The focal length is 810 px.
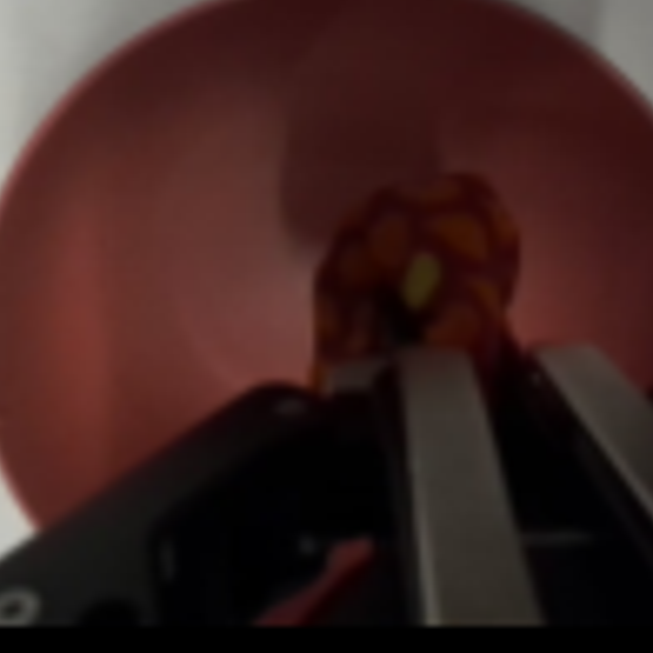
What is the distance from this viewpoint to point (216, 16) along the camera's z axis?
159mm

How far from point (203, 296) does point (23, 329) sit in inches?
2.29

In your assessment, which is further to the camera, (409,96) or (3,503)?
(3,503)

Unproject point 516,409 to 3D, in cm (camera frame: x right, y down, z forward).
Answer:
(2.8, 1.2, 12.5)

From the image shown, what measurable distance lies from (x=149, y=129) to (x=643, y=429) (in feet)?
0.453

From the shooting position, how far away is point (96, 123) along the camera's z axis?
0.173 metres

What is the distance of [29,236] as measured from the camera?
18.0 centimetres

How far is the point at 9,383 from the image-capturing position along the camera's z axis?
0.190 m

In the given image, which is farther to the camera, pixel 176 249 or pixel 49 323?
pixel 176 249

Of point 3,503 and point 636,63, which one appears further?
point 3,503

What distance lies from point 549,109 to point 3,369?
0.143m

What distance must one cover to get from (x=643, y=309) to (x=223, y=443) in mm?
139

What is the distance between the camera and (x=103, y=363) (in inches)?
8.67

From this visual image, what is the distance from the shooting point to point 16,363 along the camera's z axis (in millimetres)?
190

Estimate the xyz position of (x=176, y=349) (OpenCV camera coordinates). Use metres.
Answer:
(-0.044, 0.007, 0.237)

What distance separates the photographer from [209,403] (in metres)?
0.244

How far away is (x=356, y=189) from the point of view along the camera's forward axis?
0.227 m

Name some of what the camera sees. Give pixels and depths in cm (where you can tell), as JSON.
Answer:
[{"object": "pink bowl", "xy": [163, 296], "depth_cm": 23.1}, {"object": "red ball", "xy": [423, 263]}]
